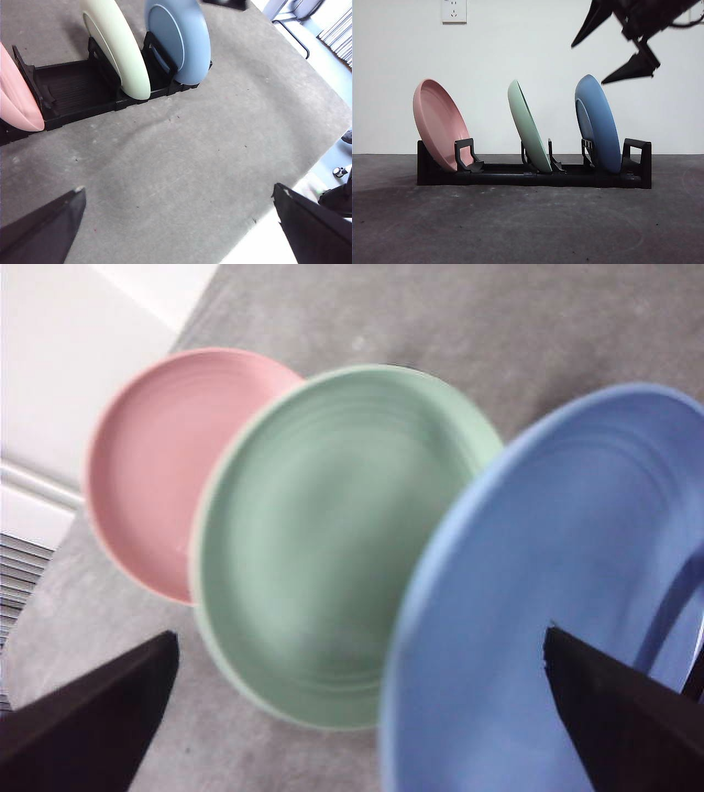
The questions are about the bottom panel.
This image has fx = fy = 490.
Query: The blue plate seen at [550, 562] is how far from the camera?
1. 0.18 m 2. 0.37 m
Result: 1
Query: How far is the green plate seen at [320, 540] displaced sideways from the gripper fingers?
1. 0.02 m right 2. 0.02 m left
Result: 2
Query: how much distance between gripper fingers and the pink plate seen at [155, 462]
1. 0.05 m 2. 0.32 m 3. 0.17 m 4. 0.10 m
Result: 2
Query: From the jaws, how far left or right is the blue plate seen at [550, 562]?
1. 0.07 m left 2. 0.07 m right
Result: 2
